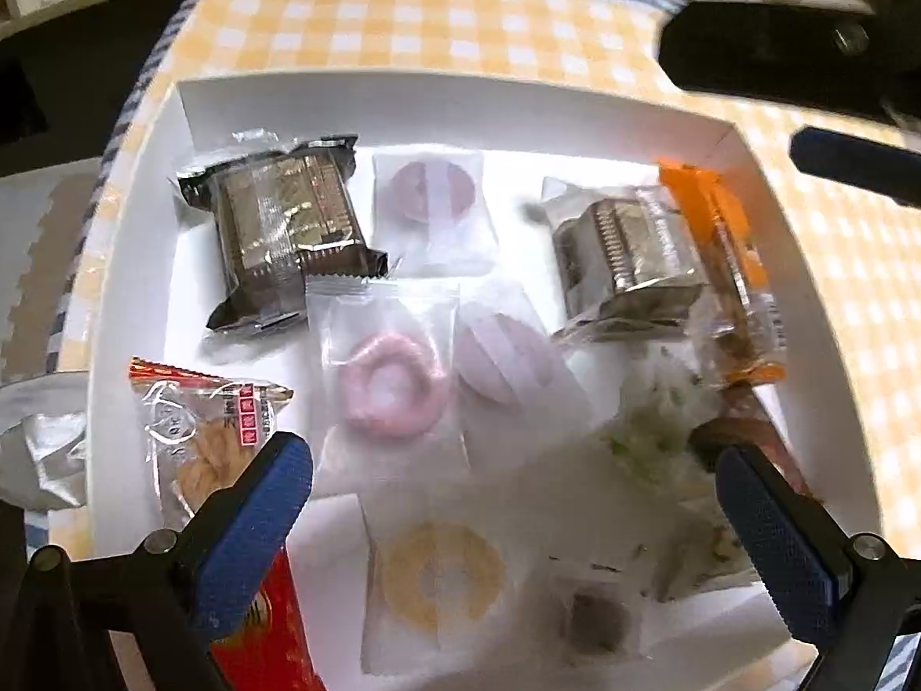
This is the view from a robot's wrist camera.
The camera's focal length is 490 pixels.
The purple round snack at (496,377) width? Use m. It's about 0.04 m across.
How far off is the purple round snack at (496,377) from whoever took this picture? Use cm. 20 cm from the camera.
